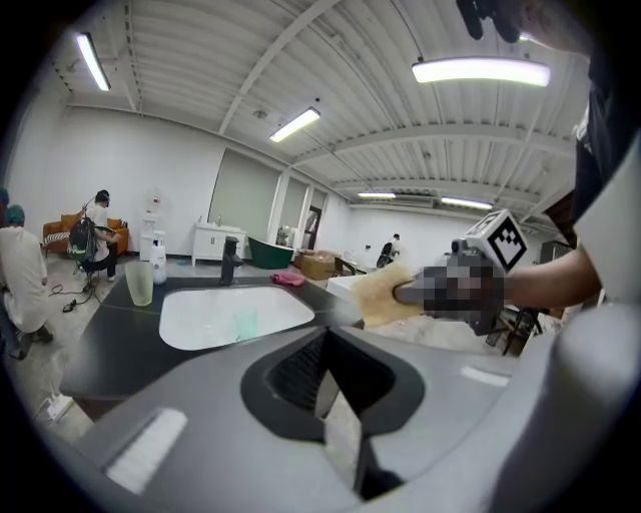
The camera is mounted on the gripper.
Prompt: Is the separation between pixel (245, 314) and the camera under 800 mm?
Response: yes

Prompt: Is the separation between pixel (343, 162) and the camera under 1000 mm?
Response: no

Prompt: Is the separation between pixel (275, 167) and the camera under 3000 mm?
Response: no

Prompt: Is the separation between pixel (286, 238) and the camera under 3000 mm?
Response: no

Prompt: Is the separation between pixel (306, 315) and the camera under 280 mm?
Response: no

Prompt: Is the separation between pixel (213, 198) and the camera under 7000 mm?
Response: yes

